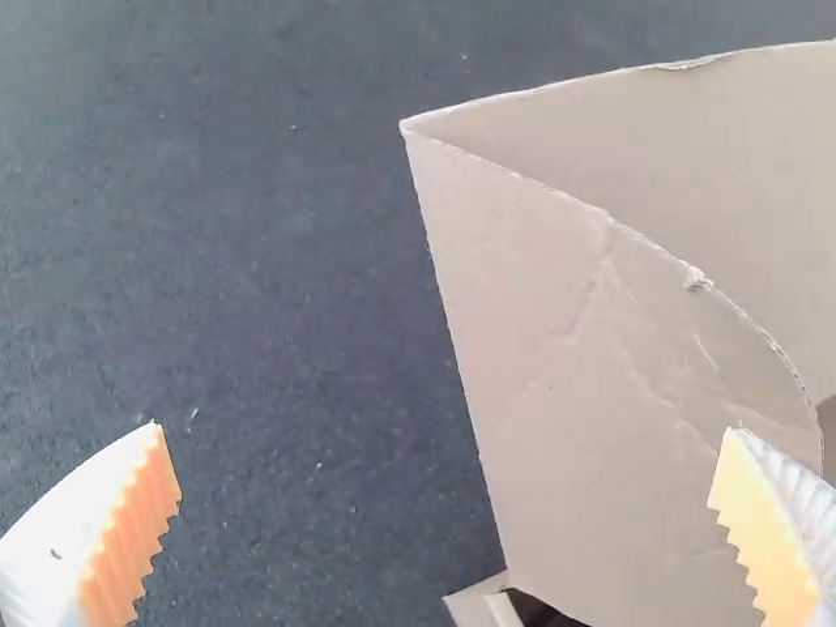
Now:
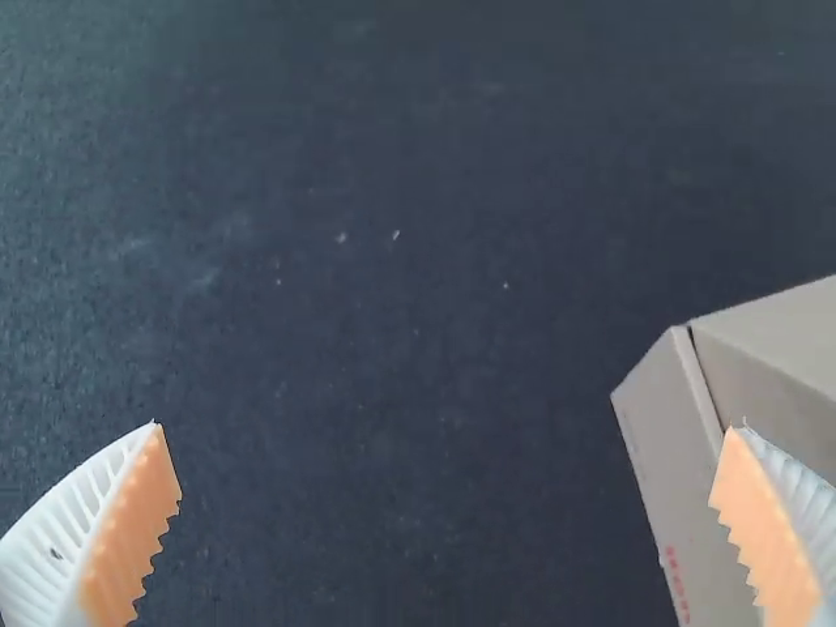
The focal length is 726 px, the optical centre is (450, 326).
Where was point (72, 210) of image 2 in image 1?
out of view
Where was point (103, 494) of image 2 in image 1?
on the gripper
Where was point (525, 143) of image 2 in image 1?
[339, 288]
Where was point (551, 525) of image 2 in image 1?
out of view
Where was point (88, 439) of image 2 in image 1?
out of view
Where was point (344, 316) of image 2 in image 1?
hidden
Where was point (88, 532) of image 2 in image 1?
on the gripper
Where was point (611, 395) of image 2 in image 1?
[448, 593]
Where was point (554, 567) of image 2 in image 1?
out of view
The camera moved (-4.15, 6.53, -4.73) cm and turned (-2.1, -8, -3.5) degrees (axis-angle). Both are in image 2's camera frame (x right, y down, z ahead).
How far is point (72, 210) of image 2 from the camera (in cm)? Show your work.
In image 1: out of view, so can't triangulate
Depth ≈ 33.5 cm
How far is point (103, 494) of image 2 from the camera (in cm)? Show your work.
In image 1: it moves with the camera, so can't triangulate
Depth ≈ 10.3 cm
